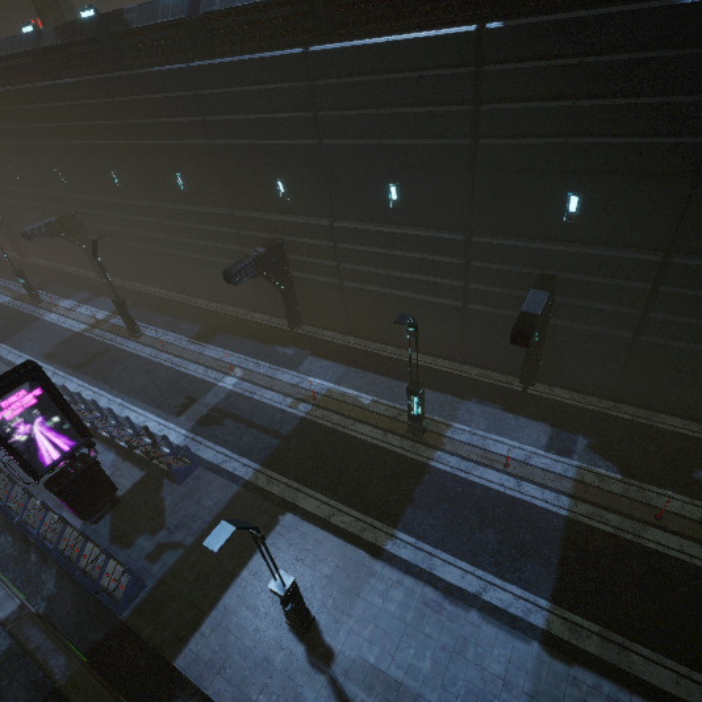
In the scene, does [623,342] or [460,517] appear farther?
[623,342]

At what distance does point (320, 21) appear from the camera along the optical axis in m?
14.4

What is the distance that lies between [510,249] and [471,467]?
7.74m

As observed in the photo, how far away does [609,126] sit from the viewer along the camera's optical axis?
1165 cm

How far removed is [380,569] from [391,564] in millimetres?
347

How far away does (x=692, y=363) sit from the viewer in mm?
13859

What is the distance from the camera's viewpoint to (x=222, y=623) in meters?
11.4

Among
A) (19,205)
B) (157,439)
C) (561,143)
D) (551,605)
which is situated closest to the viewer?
(551,605)

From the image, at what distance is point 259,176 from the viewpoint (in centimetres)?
1916

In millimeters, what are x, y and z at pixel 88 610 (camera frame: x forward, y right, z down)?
(12631, -8115, 8056)

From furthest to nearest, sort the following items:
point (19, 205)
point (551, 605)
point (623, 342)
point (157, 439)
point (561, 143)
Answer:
point (19, 205) → point (157, 439) → point (623, 342) → point (561, 143) → point (551, 605)

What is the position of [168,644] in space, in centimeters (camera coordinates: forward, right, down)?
(1108, -496, 802)

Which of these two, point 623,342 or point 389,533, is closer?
point 389,533

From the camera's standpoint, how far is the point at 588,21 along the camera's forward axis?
10.8 meters

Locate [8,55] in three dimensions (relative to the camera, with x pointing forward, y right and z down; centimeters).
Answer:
(2392, -1889, -1621)

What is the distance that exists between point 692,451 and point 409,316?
426 inches

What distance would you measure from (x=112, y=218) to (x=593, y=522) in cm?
2994

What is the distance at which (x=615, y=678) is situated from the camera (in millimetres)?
9421

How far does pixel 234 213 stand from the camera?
2106 centimetres

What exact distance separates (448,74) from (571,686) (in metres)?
16.5

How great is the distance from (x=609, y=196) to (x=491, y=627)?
41.2 ft

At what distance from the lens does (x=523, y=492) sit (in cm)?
1351
